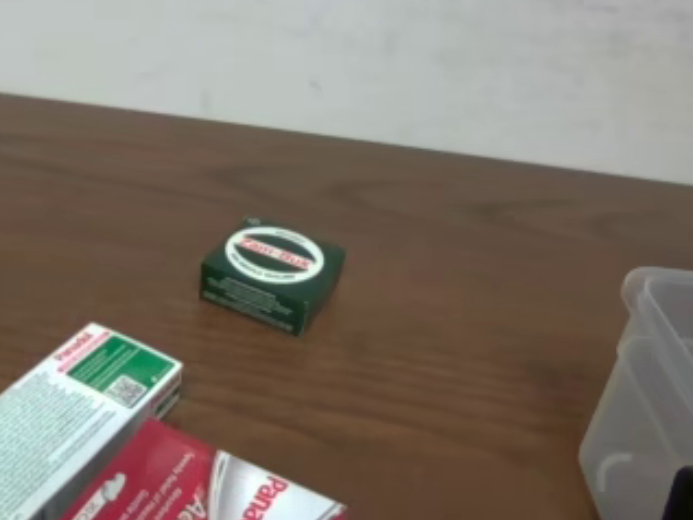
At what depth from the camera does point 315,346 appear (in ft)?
1.245

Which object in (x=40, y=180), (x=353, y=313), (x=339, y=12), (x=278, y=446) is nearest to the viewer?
(x=278, y=446)

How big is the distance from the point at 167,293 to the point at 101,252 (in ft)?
0.186

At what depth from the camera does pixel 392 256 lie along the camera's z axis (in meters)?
0.468

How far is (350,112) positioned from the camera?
23.60 inches

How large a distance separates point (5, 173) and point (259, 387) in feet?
0.856

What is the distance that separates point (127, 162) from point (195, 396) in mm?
244

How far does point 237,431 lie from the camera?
32.0 centimetres

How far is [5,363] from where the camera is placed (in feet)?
1.073

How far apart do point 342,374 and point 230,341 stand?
0.199ft

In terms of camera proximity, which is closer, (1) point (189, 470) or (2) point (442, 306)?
(1) point (189, 470)

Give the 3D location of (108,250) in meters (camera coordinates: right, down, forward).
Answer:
(-0.144, -0.006, 0.420)

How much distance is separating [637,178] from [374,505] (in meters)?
0.462

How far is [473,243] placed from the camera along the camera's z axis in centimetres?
49.9

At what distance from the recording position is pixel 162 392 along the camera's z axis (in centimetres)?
30.6

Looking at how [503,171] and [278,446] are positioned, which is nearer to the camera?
[278,446]

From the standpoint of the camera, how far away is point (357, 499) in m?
0.301

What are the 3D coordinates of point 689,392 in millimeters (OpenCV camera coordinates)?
(118, 46, 250)

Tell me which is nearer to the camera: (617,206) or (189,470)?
(189,470)

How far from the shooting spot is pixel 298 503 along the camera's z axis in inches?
10.14

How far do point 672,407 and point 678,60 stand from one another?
0.416m

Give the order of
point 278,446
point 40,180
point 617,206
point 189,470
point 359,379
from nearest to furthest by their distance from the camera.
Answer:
point 189,470, point 278,446, point 359,379, point 40,180, point 617,206

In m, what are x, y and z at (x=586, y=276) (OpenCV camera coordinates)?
(0.161, 0.011, 0.488)
